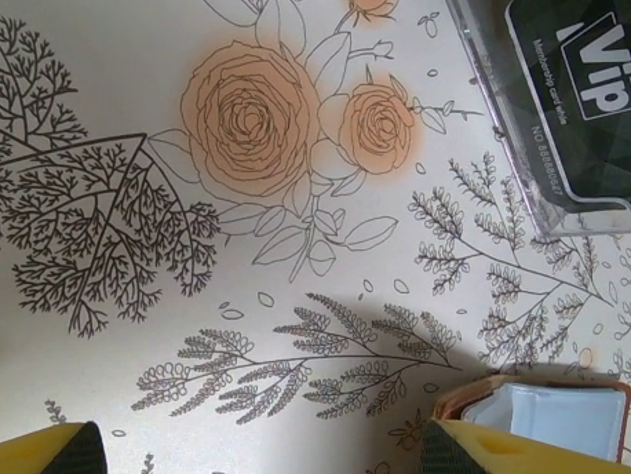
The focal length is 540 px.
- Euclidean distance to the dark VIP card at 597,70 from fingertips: 145 mm.
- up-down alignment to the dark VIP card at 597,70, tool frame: 51 mm up.
